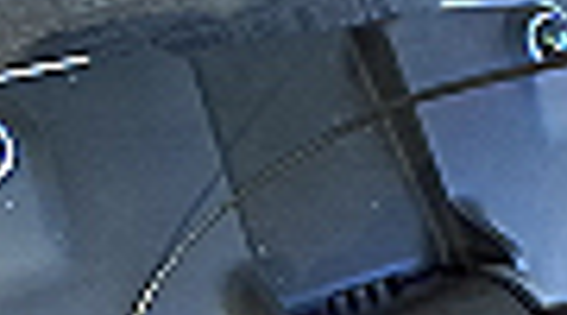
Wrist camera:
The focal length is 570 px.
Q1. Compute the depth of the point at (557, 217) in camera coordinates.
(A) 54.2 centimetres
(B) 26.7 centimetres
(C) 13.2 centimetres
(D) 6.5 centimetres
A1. A

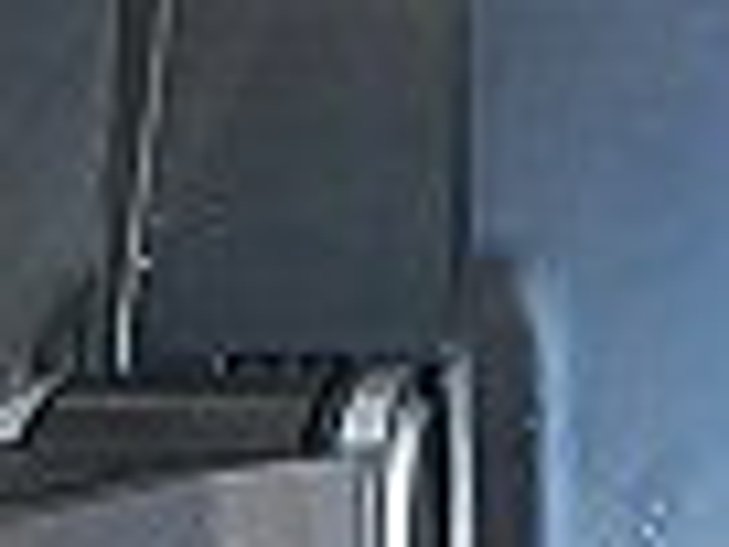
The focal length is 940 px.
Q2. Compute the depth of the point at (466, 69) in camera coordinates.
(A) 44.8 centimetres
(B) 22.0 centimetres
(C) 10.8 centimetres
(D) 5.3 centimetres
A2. A

